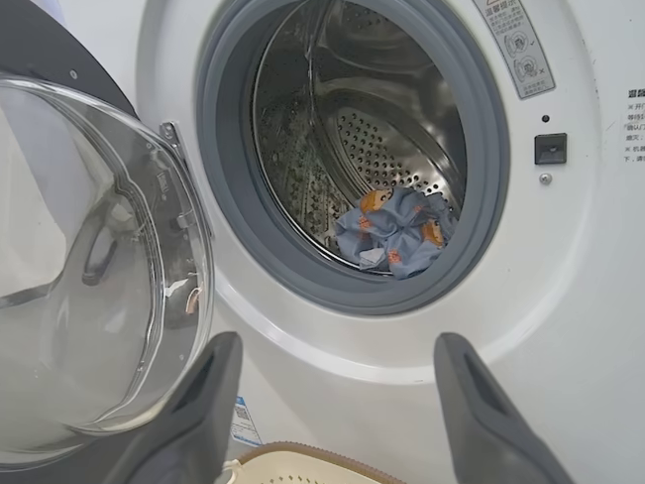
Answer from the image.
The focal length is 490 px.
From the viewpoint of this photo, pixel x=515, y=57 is 325 mm away.
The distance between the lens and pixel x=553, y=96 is 323 mm.
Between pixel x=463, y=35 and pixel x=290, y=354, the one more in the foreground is pixel x=463, y=35.
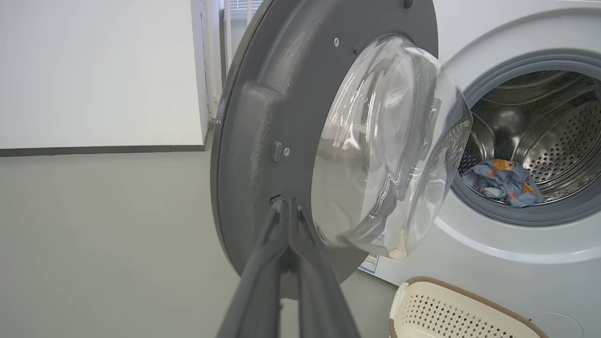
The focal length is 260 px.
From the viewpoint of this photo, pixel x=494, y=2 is 379 mm away.
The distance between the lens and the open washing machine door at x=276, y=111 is 167 mm.
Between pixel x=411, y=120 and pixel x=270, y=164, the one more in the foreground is pixel x=270, y=164.
